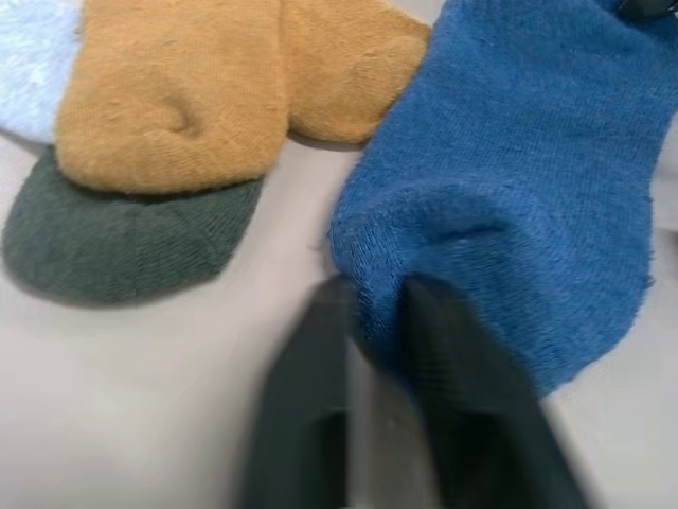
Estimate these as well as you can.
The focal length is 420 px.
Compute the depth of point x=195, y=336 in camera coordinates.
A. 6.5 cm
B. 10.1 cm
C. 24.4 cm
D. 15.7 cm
B. 10.1 cm
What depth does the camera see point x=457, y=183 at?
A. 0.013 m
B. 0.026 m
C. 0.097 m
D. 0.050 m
C. 0.097 m
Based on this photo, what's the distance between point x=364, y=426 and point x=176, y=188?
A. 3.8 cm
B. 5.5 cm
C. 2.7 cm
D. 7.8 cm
D. 7.8 cm
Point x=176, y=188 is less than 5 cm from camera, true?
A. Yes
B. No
B. No
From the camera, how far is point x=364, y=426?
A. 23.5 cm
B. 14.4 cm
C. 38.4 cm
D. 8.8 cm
D. 8.8 cm
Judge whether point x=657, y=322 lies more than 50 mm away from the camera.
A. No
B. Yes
B. Yes
